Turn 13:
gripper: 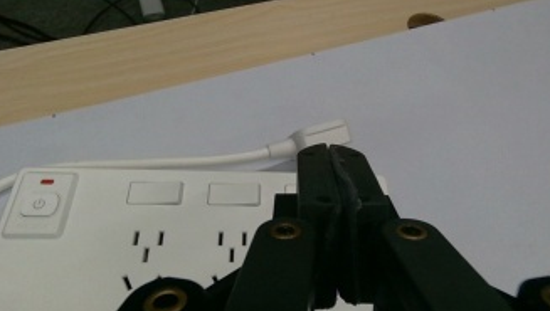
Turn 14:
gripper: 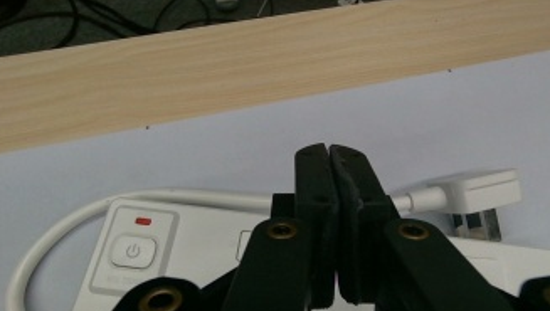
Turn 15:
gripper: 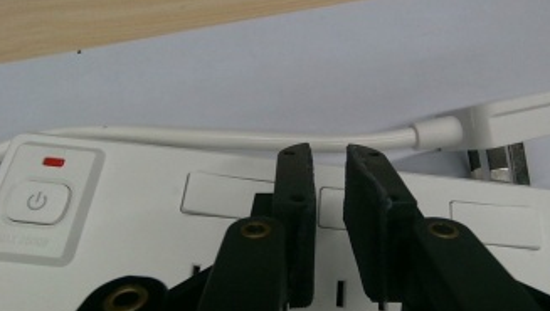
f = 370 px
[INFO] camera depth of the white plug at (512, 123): 12 cm
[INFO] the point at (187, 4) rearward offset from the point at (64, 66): 4 cm
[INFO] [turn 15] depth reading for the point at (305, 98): 16 cm
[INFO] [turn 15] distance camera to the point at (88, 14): 21 cm
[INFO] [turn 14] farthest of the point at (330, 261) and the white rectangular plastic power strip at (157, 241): The white rectangular plastic power strip at (157, 241)
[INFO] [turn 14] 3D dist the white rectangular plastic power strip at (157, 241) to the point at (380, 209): 11 cm
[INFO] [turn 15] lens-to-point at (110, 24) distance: 21 cm
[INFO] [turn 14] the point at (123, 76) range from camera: 27 cm
